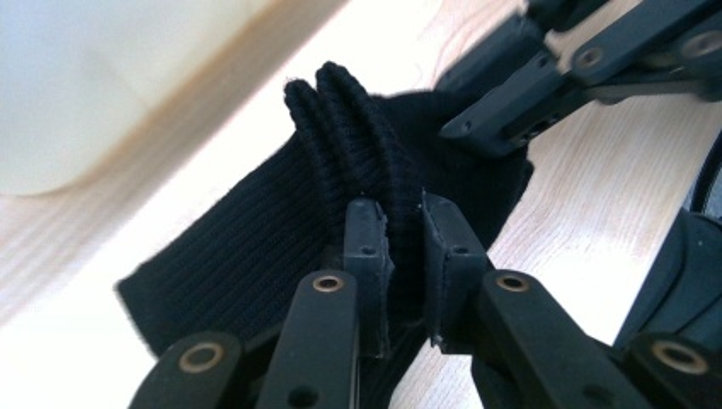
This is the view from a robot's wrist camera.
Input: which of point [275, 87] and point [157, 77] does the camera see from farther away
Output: point [275, 87]
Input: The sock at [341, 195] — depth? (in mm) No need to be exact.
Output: 98mm
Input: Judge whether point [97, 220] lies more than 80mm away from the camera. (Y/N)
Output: Y
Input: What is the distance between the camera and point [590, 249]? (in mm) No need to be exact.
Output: 154mm
